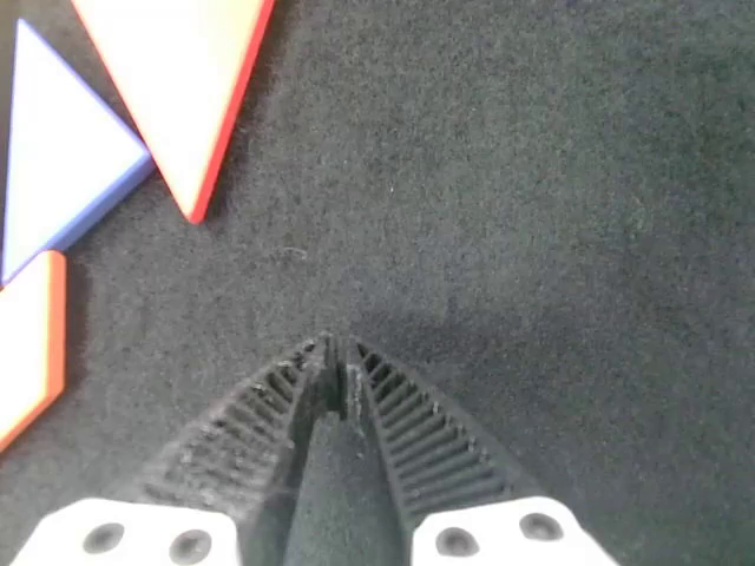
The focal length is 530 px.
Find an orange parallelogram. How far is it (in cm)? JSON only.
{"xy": [32, 301], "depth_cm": 12.8}
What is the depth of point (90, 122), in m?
0.131
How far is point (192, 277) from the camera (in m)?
0.135
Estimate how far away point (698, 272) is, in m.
0.137
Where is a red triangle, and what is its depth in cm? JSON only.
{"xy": [179, 58], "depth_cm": 13.5}
